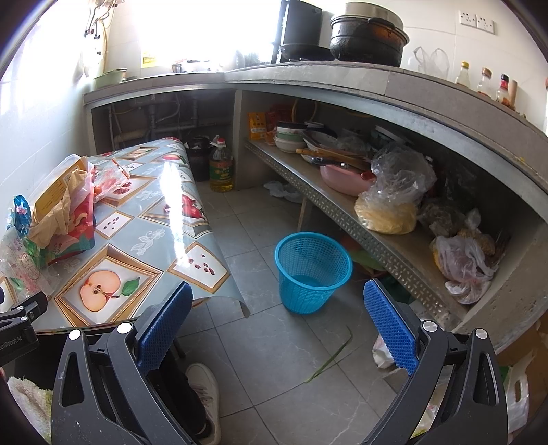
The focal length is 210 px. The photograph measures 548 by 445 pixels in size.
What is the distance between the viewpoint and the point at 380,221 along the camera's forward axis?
53.4 centimetres

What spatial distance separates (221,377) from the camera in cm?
49.4

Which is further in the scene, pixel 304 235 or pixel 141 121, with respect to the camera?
pixel 141 121

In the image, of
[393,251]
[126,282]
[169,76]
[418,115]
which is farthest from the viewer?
[169,76]

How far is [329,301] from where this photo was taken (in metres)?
0.77

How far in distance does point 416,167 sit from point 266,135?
88.5 centimetres

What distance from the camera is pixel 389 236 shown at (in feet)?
1.74

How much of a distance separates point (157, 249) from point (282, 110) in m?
1.16

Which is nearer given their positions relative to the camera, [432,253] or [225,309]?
[432,253]

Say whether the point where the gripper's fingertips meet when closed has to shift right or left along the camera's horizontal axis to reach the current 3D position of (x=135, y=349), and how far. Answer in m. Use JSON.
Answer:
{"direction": "left", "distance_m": 0.054}

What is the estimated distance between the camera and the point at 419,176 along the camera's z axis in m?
0.43

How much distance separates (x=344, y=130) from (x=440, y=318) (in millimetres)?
839

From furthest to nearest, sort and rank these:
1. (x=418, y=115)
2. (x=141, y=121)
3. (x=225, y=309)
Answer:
(x=141, y=121), (x=225, y=309), (x=418, y=115)

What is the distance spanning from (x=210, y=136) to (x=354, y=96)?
4.497 ft

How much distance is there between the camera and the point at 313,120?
1.25 meters

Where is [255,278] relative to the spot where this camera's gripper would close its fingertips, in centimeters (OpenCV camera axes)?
(-9.9, 17.6, 69.3)

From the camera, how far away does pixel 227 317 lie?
0.67 meters

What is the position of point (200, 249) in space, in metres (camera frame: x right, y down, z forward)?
(-0.106, 0.032, 0.266)

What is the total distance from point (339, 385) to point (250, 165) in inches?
48.50

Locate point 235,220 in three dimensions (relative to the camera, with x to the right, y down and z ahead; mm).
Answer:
(-239, -24, 1104)

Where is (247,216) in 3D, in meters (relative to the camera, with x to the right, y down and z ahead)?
(-0.180, -0.047, 1.139)

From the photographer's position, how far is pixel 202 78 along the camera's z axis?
100.4 centimetres

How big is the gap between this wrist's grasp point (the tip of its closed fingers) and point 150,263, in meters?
0.20

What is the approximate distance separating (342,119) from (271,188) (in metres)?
0.62

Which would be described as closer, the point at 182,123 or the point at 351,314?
the point at 351,314

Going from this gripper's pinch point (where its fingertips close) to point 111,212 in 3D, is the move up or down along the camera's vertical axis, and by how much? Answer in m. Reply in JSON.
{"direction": "up", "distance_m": 0.062}

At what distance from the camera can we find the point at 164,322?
7.4 cm
